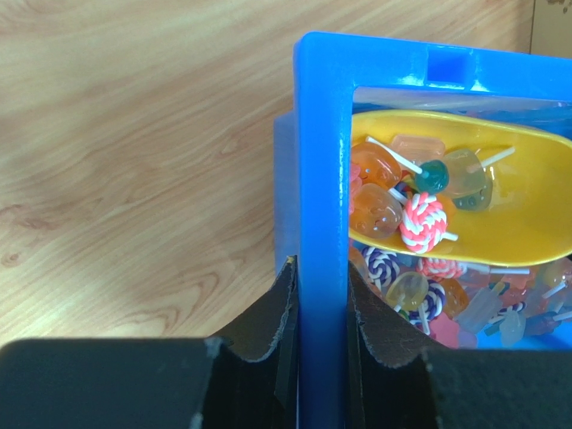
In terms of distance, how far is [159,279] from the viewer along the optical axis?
0.221 meters

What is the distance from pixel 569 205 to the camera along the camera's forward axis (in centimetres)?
14.6

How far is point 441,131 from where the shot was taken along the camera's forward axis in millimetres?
150

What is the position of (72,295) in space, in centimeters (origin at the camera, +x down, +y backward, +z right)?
(4.1, -20.8, -10.9)

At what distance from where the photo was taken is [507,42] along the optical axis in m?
0.267

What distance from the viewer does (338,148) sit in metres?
0.096

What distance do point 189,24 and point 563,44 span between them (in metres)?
0.248

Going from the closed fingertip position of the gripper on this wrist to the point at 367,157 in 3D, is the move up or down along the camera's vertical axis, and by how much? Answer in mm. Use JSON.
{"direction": "up", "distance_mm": 43}

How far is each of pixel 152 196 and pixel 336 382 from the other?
0.146m

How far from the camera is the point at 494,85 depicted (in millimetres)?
101

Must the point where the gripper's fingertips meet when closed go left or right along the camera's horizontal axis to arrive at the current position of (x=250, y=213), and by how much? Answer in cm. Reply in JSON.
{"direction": "left", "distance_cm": 3.5}

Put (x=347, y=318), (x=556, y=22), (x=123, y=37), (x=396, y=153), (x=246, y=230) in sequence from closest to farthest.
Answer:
(x=347, y=318) < (x=396, y=153) < (x=123, y=37) < (x=246, y=230) < (x=556, y=22)

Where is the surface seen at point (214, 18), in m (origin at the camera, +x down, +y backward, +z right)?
(-0.099, -0.200, -0.036)

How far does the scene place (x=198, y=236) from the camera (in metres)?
0.224

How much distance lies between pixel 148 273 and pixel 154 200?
0.041 metres

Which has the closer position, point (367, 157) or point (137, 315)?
point (367, 157)

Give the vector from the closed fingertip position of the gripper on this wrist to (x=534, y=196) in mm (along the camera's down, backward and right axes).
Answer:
(-28, -6, 91)

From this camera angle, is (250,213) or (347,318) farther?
(250,213)

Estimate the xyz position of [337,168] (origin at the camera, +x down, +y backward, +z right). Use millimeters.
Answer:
(-11, -97, 13)

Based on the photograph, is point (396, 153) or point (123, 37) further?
point (123, 37)

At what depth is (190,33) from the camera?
19.8 cm

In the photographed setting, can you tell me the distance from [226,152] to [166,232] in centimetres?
5.4

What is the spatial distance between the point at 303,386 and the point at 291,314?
0.025m

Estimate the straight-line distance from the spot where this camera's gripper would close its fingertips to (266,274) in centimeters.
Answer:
10.1

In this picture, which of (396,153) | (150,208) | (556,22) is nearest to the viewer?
(396,153)

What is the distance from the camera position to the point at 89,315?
0.700 feet

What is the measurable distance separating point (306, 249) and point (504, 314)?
188 millimetres
